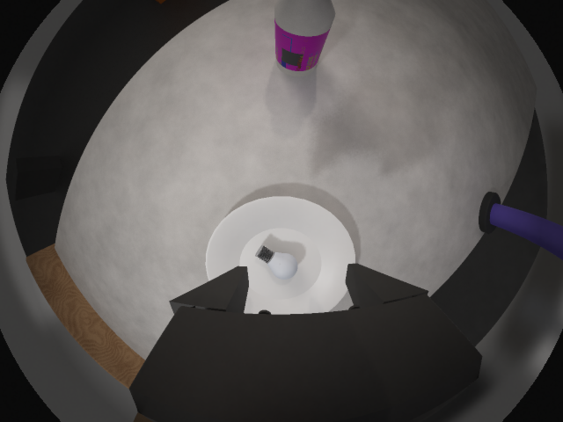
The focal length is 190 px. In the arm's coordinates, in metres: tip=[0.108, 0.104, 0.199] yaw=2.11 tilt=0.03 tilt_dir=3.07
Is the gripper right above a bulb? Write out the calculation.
Bulb: at (278, 263)
Going straight down, the gripper lands at: (289, 228)
Error right in the image ≈ -0.015 m
Error up in the image ≈ -0.034 m
Image right, in the arm's axes = (cos(yaw), sin(yaw)) = (cos(2.11), sin(2.11)) = (-0.513, 0.858)
Image up, in the arm's axes = (-sin(yaw), cos(yaw)) = (-0.858, -0.513)
Move = error right × image right + error up × image up = -0.015 × (-0.513, 0.858) + (-0.034) × (-0.858, -0.513) = (0.037, 0.005) m
Goal = tip + move = (0.108, 0.104) + (0.037, 0.005) = (0.145, 0.109) m
Distance to move = √(0.037² + 0.005²) = 0.037 m
Lined up (within 0.02 m)? 0.037 ≥ 0.02, so no
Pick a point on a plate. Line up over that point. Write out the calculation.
Plate: at (294, 236)
Going straight down, the gripper lands at: (289, 228)
Error right in the image ≈ 0.005 m
Error up in the image ≈ -0.013 m
Image right, in the arm's axes = (cos(yaw), sin(yaw)) = (cos(2.11), sin(2.11)) = (-0.513, 0.858)
Image up, in the arm's axes = (-sin(yaw), cos(yaw)) = (-0.858, -0.513)
Move = error right × image right + error up × image up = 0.005 × (-0.513, 0.858) + (-0.013) × (-0.858, -0.513) = (0.009, 0.011) m
Goal = tip + move = (0.108, 0.104) + (0.009, 0.011) = (0.117, 0.115) m
Distance to move = √(0.009² + 0.011²) = 0.014 m
Lined up already (within 0.02 m)? 0.014 < 0.02, so yes
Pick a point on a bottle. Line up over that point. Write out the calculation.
Bottle: at (301, 33)
Going straight down, the gripper lands at: (289, 228)
Error right in the image ≈ 0.008 m
Error up in the image ≈ 0.191 m
Image right, in the arm's axes = (cos(yaw), sin(yaw)) = (cos(2.11), sin(2.11)) = (-0.513, 0.858)
Image up, in the arm's axes = (-sin(yaw), cos(yaw)) = (-0.858, -0.513)
Move = error right × image right + error up × image up = 0.008 × (-0.513, 0.858) + 0.191 × (-0.858, -0.513) = (-0.168, -0.091) m
Goal = tip + move = (0.108, 0.104) + (-0.168, -0.091) = (-0.060, 0.013) m
Distance to move = √((-0.168)² + (-0.091)²) = 0.191 m
Lined up already (within 0.02 m)? 0.191 ≥ 0.02, so no
